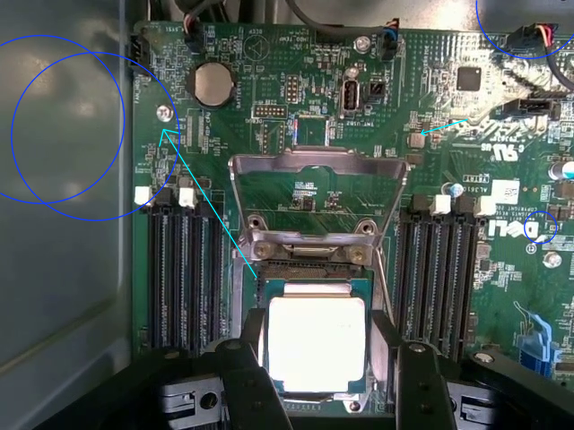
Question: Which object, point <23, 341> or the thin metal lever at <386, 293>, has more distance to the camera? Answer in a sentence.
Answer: It's the thin metal lever at <386, 293>.

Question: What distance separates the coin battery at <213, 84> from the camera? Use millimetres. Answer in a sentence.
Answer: It's about 165 mm away.

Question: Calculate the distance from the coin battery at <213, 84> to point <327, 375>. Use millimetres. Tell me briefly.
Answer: Approximately 138 mm.

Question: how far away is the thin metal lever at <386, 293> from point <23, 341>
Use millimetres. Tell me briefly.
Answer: Close to 147 mm.

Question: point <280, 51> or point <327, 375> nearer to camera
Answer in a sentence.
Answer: Point <327, 375> is the nearer one.

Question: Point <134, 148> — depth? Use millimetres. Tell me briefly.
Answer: Depth: 175 mm.

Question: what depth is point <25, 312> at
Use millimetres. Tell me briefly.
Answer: Close to 113 mm.

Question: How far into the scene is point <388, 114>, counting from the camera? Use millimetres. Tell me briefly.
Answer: Estimated at 169 mm.

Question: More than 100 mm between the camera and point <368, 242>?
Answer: yes

